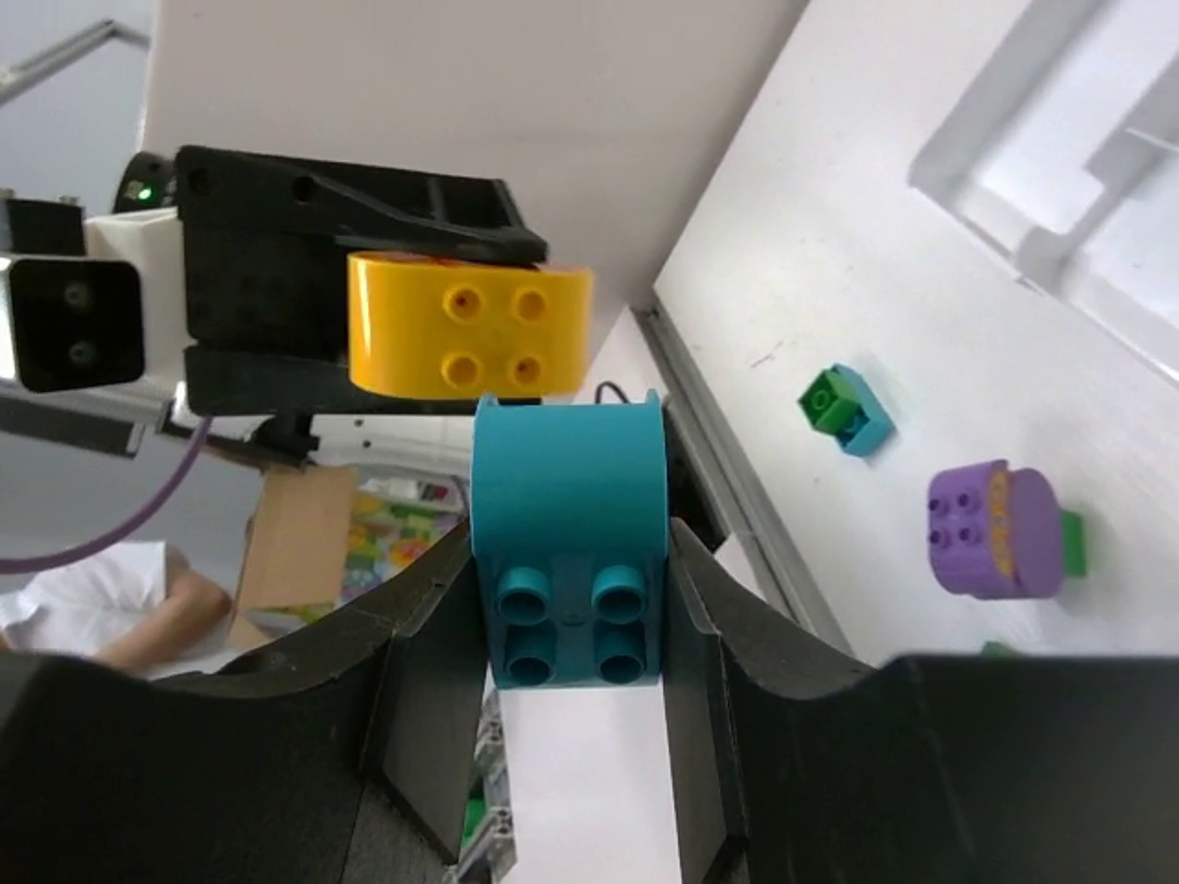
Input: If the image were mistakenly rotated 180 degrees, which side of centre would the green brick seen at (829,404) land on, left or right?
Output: left
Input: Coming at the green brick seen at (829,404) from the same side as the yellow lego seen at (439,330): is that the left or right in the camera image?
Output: left
